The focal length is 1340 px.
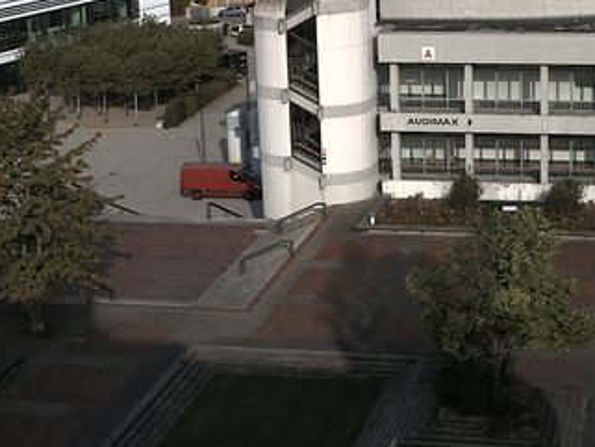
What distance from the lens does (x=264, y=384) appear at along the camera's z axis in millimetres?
29119

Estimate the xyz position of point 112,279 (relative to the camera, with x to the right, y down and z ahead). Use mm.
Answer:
(-4994, 1493, 36431)

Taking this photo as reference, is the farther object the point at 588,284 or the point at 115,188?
the point at 115,188

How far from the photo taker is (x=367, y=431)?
2643cm

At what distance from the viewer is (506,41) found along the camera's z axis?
129 feet

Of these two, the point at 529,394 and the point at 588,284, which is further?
the point at 588,284

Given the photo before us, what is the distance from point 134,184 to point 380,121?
36.6ft

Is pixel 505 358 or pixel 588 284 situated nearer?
pixel 505 358

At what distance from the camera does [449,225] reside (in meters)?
38.7

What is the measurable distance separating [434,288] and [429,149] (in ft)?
54.2

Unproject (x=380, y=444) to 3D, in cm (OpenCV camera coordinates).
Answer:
(160, 423, 2575)

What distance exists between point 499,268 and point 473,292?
675 millimetres

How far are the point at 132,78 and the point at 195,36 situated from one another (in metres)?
5.29

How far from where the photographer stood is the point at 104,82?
192 feet

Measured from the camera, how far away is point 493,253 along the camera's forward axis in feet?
83.5

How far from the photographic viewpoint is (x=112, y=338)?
3194 cm

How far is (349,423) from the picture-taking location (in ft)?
88.4

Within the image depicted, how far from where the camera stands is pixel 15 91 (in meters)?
65.8

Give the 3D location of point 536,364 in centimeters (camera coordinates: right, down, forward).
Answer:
(518, 306, 2890)

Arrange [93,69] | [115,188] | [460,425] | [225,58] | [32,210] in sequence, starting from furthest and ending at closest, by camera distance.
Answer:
[225,58] > [93,69] > [115,188] > [32,210] > [460,425]

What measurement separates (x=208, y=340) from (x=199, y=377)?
6.86ft

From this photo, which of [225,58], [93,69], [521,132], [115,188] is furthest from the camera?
[225,58]

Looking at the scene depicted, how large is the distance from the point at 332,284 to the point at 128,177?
16.7 metres
